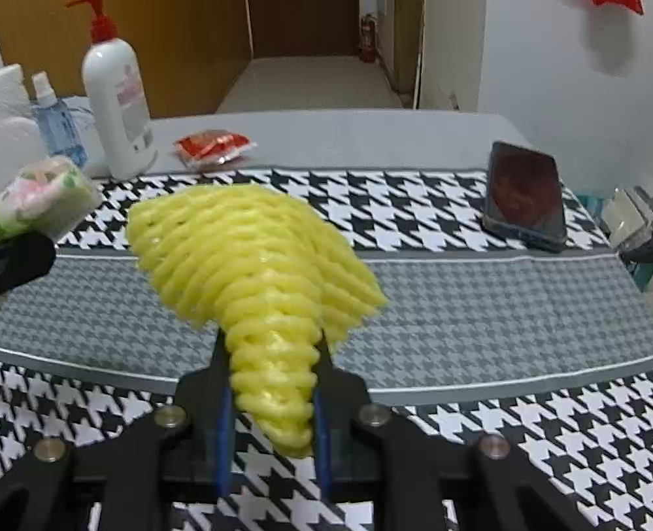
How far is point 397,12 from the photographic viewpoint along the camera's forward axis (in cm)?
226.1

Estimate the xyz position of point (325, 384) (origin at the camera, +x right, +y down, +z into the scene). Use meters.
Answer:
(0.000, 0.027, 0.089)

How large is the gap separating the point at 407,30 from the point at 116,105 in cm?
256.5

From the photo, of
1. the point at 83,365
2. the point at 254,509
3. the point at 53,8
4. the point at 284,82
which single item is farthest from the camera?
the point at 284,82

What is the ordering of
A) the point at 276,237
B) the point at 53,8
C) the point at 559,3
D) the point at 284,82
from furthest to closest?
the point at 284,82
the point at 53,8
the point at 559,3
the point at 276,237

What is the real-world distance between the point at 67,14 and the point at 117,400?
4.994 ft

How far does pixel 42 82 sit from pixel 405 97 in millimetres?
2618

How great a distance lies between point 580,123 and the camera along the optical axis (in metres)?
1.197

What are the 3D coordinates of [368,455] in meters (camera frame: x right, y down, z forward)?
(0.009, 0.038, 0.075)

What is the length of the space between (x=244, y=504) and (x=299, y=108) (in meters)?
2.557

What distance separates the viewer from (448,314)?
250 mm

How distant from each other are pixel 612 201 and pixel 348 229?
5.094ft

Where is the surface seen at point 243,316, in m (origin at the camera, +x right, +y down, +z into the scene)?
(-0.020, 0.012, 0.094)

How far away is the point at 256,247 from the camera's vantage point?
0.102 meters

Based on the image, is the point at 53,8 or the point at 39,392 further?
the point at 53,8

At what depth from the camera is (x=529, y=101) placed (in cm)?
116.7

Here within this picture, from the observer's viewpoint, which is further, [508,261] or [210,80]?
[210,80]

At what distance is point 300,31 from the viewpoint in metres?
3.297

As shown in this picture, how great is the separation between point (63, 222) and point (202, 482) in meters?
0.111

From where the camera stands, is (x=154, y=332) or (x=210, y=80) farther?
(x=210, y=80)

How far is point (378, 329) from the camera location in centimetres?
24.1

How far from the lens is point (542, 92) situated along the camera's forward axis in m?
1.138

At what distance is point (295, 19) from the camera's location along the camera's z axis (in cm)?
321.0
